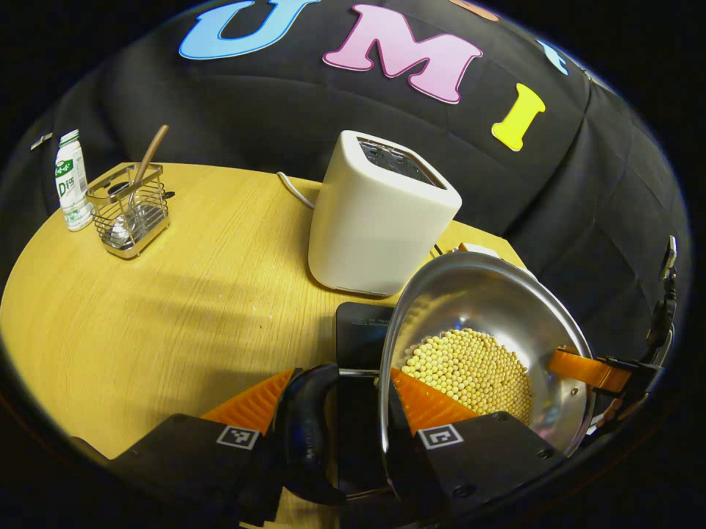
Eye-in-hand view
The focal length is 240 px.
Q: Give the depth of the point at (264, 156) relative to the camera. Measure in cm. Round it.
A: 52
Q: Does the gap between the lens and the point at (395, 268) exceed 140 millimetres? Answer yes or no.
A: Yes.
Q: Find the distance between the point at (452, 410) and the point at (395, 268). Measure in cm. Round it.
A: 19
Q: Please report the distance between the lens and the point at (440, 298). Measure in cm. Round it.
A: 21
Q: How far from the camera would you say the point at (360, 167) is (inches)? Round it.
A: 7
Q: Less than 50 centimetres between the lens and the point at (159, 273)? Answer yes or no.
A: Yes.
